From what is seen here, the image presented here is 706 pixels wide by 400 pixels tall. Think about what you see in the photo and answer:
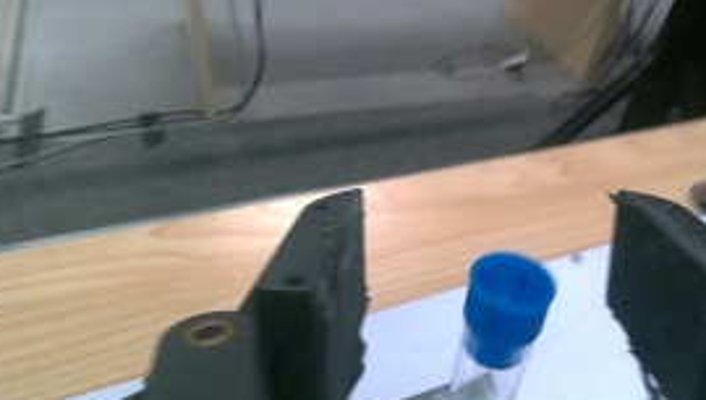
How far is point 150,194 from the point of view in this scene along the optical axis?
1339 millimetres

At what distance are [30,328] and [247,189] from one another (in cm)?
112.0

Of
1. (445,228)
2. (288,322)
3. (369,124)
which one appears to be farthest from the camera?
(369,124)

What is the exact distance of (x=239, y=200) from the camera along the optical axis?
1341 millimetres

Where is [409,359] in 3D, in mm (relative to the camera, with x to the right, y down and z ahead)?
(23, 65, 227)

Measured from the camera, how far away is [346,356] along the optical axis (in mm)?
88

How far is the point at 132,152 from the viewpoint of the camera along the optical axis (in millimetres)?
1442

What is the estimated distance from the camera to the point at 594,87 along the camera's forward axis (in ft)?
5.807

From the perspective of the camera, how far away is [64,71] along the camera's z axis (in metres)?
1.675

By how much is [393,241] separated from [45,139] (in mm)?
1380

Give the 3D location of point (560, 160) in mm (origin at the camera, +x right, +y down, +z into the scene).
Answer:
(141, -27, 371)

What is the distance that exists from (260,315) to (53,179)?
56.51 inches

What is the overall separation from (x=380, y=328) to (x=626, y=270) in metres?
0.154

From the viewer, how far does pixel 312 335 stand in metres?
0.076

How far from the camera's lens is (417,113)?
164.8cm

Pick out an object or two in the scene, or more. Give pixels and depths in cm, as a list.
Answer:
- blue cap [508,294]: 10.2 cm

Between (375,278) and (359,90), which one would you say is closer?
(375,278)

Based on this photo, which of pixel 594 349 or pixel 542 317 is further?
pixel 594 349
